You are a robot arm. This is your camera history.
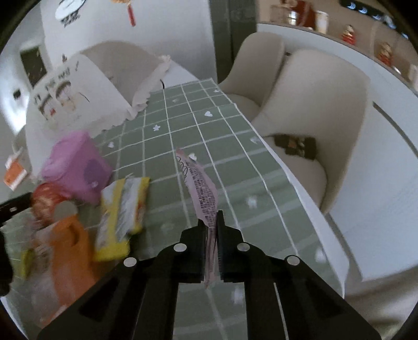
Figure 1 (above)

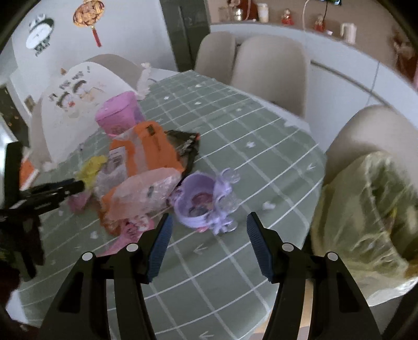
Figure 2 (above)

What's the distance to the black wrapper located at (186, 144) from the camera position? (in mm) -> approximately 245 mm
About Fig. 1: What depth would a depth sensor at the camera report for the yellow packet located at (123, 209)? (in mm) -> approximately 151 mm
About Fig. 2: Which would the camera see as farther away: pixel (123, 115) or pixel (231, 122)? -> pixel (231, 122)
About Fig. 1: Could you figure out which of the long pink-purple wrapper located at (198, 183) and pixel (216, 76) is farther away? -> pixel (216, 76)
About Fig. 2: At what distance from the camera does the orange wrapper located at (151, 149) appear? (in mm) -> approximately 218 mm
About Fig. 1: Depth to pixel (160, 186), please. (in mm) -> approximately 204 mm
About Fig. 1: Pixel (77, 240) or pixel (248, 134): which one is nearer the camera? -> pixel (77, 240)
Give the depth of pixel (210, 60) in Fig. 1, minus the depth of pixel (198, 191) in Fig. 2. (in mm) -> 1395 mm
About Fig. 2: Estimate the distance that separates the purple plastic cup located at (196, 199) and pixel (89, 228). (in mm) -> approximately 193 mm
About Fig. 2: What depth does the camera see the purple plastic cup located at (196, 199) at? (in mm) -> approximately 199 mm
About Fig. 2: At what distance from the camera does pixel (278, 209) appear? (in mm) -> approximately 187 mm
